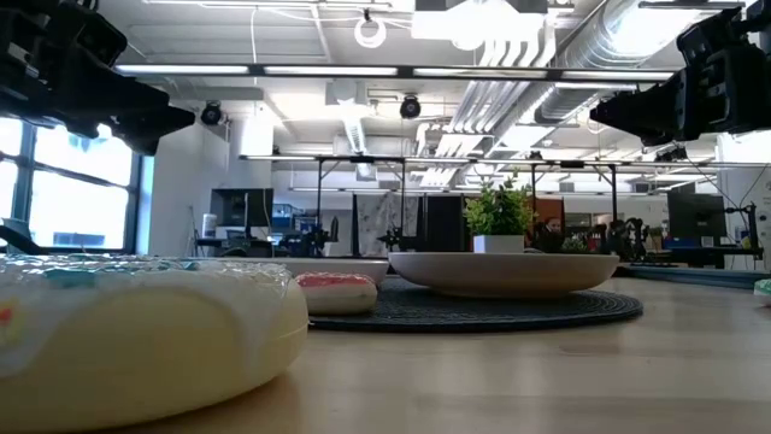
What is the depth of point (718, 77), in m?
0.368
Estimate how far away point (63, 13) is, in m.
0.346
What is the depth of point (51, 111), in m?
0.336
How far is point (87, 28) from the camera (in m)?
0.356
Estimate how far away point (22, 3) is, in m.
0.361
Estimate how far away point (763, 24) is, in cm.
34.6
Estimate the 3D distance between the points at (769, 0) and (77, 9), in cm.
64.8
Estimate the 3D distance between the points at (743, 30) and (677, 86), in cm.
6.4
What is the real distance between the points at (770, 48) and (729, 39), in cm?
7.0
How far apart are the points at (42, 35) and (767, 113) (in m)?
0.626
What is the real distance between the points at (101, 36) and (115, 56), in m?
0.031
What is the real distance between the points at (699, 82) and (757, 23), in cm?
6.6
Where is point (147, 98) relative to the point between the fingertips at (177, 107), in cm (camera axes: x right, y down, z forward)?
-1.1, -0.1, -2.7
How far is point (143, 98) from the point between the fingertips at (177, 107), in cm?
3.1
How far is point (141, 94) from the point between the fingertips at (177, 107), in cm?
3.2
